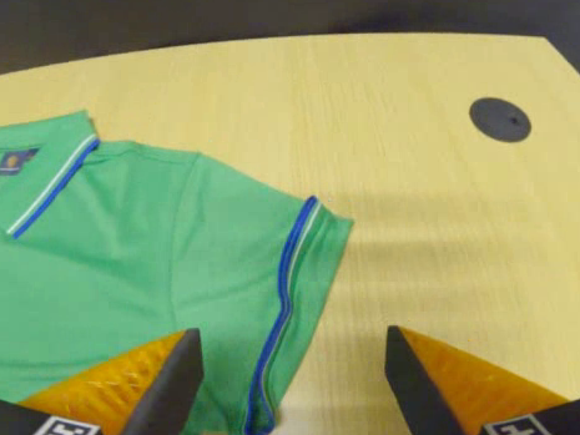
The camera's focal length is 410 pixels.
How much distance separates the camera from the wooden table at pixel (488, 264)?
The camera is 21.4 cm from the wooden table at pixel (488, 264).
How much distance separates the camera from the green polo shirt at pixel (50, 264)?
The camera is 22.4 cm from the green polo shirt at pixel (50, 264).
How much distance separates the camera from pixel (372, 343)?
The camera is 19.5 cm from pixel (372, 343).
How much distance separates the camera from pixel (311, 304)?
The camera is 21.1 cm from pixel (311, 304).
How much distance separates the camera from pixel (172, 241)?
The camera is 23.9 cm from pixel (172, 241).
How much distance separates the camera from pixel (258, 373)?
The camera is 18.9 cm from pixel (258, 373).
